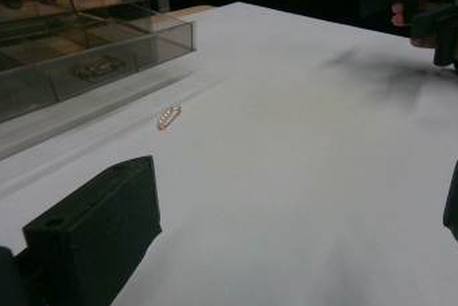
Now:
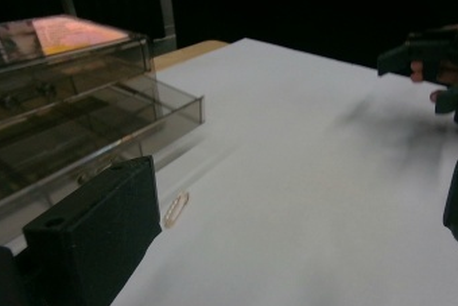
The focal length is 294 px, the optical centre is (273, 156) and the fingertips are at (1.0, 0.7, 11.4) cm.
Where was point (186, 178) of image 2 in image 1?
[178, 98]
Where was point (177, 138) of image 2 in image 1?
[169, 58]
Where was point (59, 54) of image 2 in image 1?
out of view
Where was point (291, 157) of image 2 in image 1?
[278, 87]
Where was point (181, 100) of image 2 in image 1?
[172, 22]
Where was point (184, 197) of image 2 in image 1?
[176, 110]
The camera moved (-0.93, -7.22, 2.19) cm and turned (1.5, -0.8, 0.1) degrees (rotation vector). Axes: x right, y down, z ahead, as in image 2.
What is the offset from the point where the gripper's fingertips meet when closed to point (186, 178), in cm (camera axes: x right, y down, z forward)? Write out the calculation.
In image 1: (178, 98)
Lens distortion: small
Corrected for the turn = (178, 98) rotated by (-1.5, 0.8, -0.1) degrees = (183, 106)
Parallax in y = 106 - 178 = -72 px
Pixels from centre = 106 - 156 = -50 px
Depth = (focal length * move down - pixels from centre * move ahead) / parallax = (294 * (-7.22) - (-50) * 2.19) / (-72) = (-2122.68 - (-109.5)) / (-72) = -2013.18 / (-72) = 28.0 cm
Right of the camera = (x - centre x) * depth / focal length = (186 - 273) * 28.0 / 294 = -8.3 cm
Down from the camera = (y - centre y) * depth / focal length = (178 - 156) * 28.0 / 294 = 2.1 cm
Offset = (right, down, depth) - fingertips = (-8.3, 2.1, 28.0) - (1.0, 0.7, 11.4) = (-9.3, 1.4, 16.6) cm
Is that point where the fingertips would close? no
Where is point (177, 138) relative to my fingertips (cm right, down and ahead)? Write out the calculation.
In image 1: (169, 58)
Lens distortion: small
Corrected for the turn = (169, 58) rotated by (-1.5, 0.8, -0.1) degrees = (174, 67)
Parallax in y = 67 - 138 = -71 px
Pixels from centre = 67 - 156 = -89 px
Depth = (focal length * move down - pixels from centre * move ahead) / parallax = (294 * (-7.22) - (-89) * 2.19) / (-71) = (-2122.68 - (-194.91)) / (-71) = -1927.77 / (-71) = 27.2 cm
Right of the camera = (x - centre x) * depth / focal length = (177 - 273) * 27.2 / 294 = -8.9 cm
Down from the camera = (y - centre y) * depth / focal length = (138 - 156) * 27.2 / 294 = -1.7 cm
Offset = (right, down, depth) - fingertips = (-8.9, -1.7, 27.2) - (1.0, 0.7, 11.4) = (-9.9, -2.4, 15.8) cm
Is that point where the fingertips would close? no
